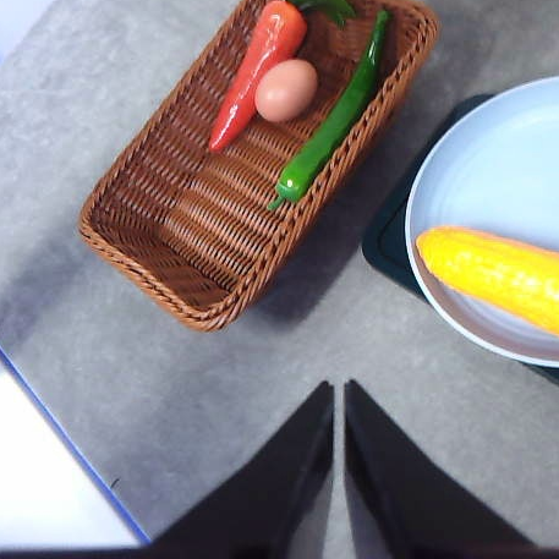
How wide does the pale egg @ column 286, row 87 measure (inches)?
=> 1.6 inches
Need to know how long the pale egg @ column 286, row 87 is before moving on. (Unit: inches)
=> 2.3 inches
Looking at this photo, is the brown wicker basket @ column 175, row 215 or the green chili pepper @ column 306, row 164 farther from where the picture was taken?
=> The brown wicker basket
